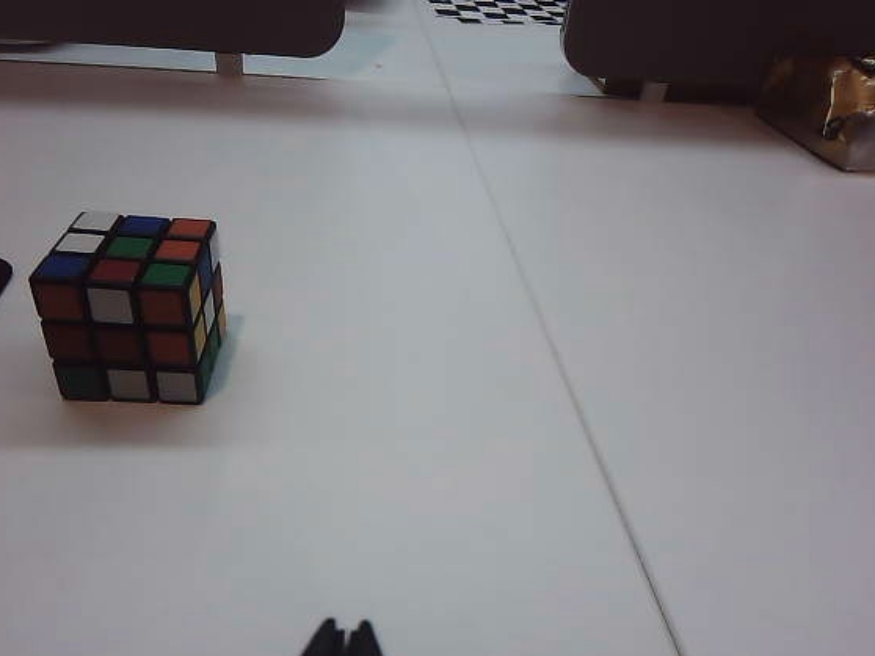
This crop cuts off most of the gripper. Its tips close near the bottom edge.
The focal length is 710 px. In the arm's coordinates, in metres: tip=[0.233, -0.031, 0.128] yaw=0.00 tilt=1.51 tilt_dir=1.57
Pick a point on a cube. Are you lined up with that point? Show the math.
Cube: at (127, 289)
Going straight down, the gripper lands: below the image
Offset right in the image ~ -0.098 m
Offset up in the image ~ 0.175 m
Image right, in the arm's axes = (cos(yaw), sin(yaw)) = (cos(0.00), sin(0.00)) = (1.000, 0.000)
Image up, in the arm's axes = (-sin(yaw), cos(yaw)) = (0.000, 1.000)
Move = offset right * image right + offset up * image up = -0.098 * (1.000, 0.000) + 0.175 * (0.000, 1.000) = (-0.098, 0.175) m
New position = tip + move = (0.233, -0.031) + (-0.098, 0.175) = (0.135, 0.144) m
Length of the move = sqrt((-0.098)**2 + 0.175**2) = 0.201 m
Lined up (within 0.02 m)? 0.201 >= 0.02, so no
